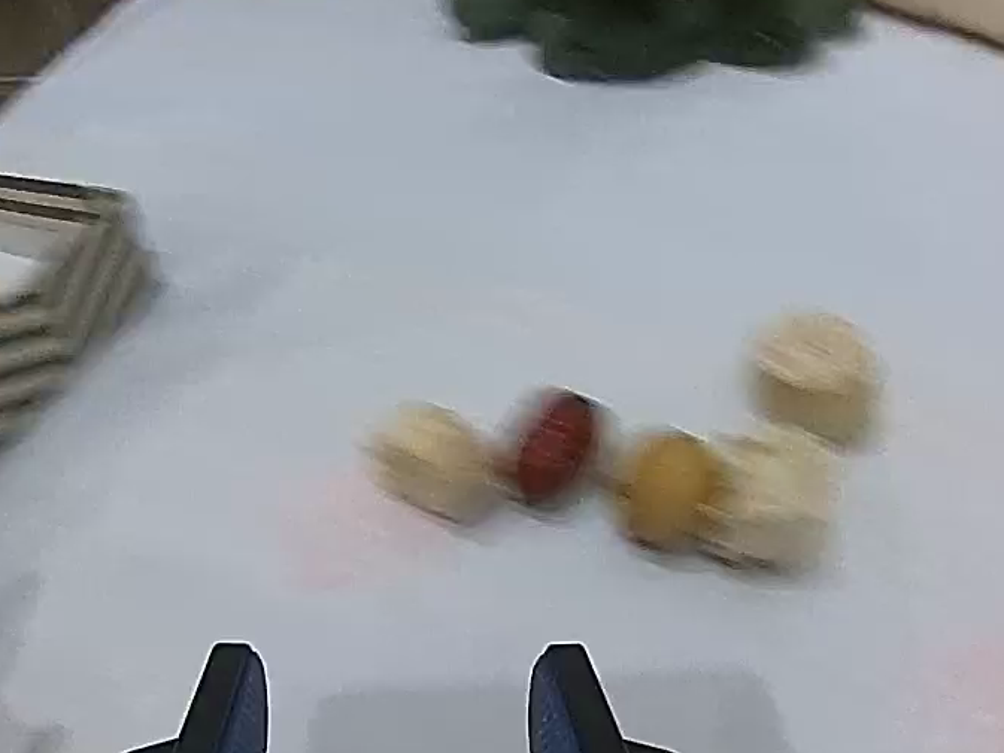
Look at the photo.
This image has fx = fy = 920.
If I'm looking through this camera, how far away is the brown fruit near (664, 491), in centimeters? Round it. 18
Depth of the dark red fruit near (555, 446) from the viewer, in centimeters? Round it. 20
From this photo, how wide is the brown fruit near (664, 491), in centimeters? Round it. 2
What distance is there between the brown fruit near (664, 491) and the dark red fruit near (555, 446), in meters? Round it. 0.03
